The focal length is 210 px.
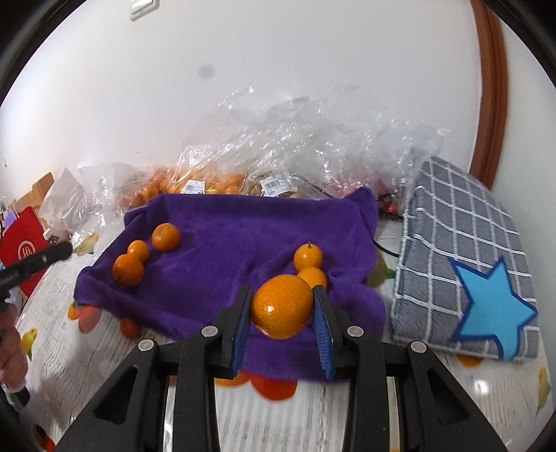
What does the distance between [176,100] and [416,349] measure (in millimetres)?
547

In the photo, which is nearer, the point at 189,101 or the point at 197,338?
the point at 197,338

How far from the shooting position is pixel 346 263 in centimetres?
22.0

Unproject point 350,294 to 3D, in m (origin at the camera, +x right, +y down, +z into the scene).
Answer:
(0.062, 0.053, 0.184)

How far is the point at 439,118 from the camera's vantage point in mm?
324

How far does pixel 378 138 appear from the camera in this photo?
0.24m

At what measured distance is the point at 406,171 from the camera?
23.8cm

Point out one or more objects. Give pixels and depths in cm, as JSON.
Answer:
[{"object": "grey checked cloth", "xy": [462, 236], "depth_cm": 21.7}, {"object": "counter", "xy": [313, 417], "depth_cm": 12.1}, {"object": "kumquat", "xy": [282, 306], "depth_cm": 9.9}, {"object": "purple towel", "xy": [222, 225], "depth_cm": 31.1}]

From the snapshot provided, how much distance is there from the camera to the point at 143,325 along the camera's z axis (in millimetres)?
179

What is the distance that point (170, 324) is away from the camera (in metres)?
0.15

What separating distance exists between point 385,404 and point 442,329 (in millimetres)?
162

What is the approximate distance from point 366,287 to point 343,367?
12.4 cm

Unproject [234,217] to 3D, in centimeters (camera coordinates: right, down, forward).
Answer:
(-7.3, -2.9, 31.9)

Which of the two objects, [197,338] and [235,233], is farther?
[235,233]

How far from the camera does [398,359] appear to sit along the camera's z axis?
6.4 centimetres

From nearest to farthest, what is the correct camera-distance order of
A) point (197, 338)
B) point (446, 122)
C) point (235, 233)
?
point (197, 338)
point (235, 233)
point (446, 122)

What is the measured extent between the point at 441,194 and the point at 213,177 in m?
0.39

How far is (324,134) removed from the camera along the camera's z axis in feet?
1.04
